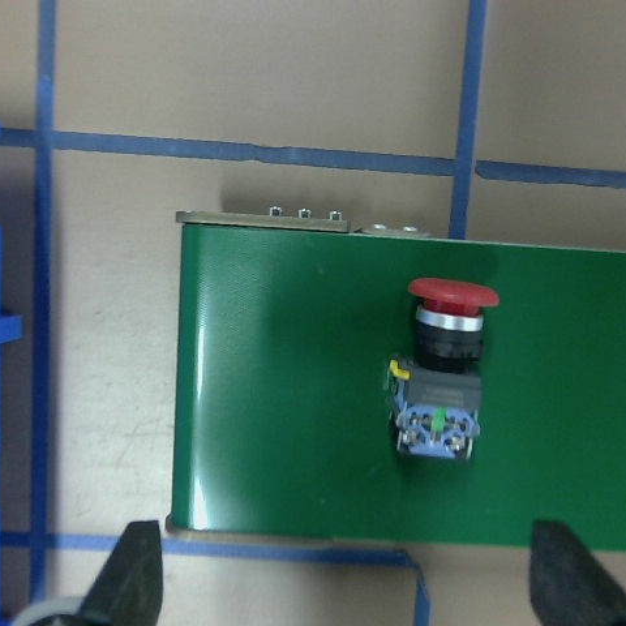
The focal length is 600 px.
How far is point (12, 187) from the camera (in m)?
0.35
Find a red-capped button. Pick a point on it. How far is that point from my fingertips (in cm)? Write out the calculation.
Where the fingertips would meet: at (351, 532), depth ≈ 16.0 cm
Red-capped button: at (445, 296), depth ≈ 27.5 cm
Ahead = object depth - fingertip depth = 27.5 - 16.0 = 11.5 cm
Right of the fingertips ≈ 5.2 cm
Down from the fingertips ≈ -6.6 cm
Straight-line distance = √(ahead² + right² + down²) = √(11.5² + 5.2² + (-6.6)²) = 14.2 cm
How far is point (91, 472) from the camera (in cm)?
36.7
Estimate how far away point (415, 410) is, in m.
0.28
